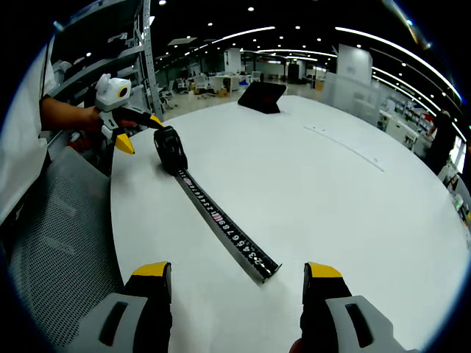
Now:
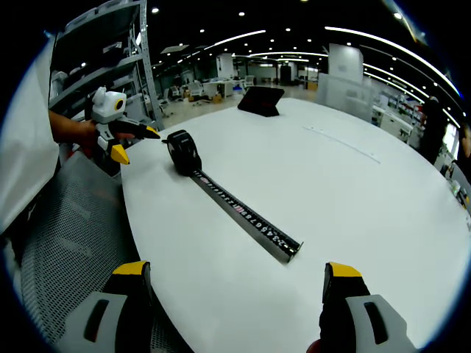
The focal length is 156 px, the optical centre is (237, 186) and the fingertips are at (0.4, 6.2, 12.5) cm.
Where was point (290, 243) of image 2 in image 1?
[268, 262]
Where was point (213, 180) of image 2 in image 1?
[196, 181]
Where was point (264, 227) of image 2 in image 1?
[241, 241]
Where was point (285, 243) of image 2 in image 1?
[263, 262]
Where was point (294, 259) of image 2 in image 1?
[269, 282]
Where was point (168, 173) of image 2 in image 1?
[154, 170]
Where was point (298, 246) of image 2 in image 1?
[276, 268]
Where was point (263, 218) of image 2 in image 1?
[242, 230]
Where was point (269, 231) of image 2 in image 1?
[246, 246]
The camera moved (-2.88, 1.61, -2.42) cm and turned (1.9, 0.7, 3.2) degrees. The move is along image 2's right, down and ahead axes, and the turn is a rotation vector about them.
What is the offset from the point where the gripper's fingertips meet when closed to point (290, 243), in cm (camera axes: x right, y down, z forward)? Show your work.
Same point in image 1: (268, 262)
Lens distortion: too large to triangulate
Estimated depth: about 17.5 cm
Right of the camera: about 6.5 cm
Down from the camera: about 6.9 cm
Offset = (right, down, depth) - fingertips = (6.5, 6.9, 17.5) - (0.4, 6.2, 12.5) = (6.1, 0.7, 5.0) cm
Between the fingers? no
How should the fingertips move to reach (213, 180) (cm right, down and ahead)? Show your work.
Same point in image 1: (196, 181)
Lens distortion: small
Without the rotation = (196, 181) rotated by (-1.9, -0.7, -3.2) degrees = (194, 189)
Shift in x = 194 - 213 = -19 px
Pixels from centre = 194 - 237 = -43 px
Depth = (focal length * move right - pixels from centre * move ahead) / shift = (156 * (-2.88) - (-43) * (-2.42)) / (-19) = (-449.28 - 104.06) / (-19) = -553.34 / (-19) = 29.1 cm
Right of the camera = (x - centre x) * depth / focal length = (213 - 237) * 29.1 / 156 = -4.5 cm
Down from the camera = (y - centre y) * depth / focal length = (180 - 186) * 29.1 / 156 = -1.1 cm
Offset = (right, down, depth) - fingertips = (-4.5, -1.1, 29.1) - (0.4, 6.2, 12.5) = (-4.9, -7.3, 16.6) cm
Between the fingers? no
